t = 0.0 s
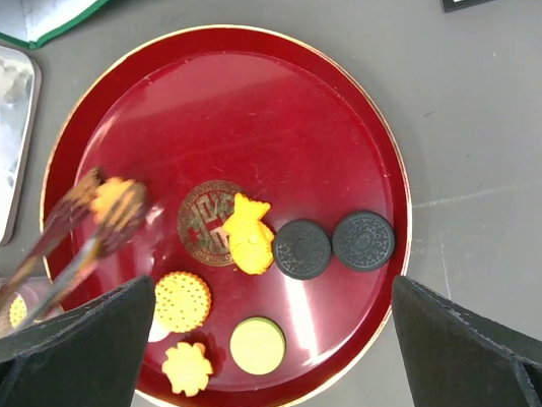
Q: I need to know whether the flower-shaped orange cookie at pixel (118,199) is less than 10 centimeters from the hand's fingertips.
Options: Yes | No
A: No
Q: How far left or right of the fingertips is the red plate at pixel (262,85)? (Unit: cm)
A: left by 1.1 centimeters
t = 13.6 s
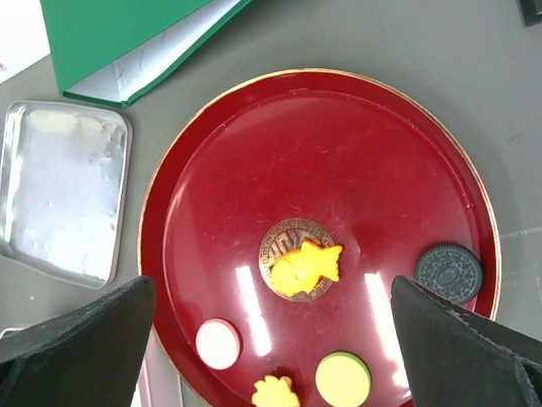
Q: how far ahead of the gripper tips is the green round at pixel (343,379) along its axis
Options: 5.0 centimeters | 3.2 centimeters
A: 3.2 centimeters
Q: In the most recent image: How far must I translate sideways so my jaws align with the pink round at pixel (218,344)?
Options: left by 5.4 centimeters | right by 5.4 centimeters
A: left by 5.4 centimeters
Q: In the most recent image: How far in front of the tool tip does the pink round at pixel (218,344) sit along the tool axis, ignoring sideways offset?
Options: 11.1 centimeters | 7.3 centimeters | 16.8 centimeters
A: 7.3 centimeters
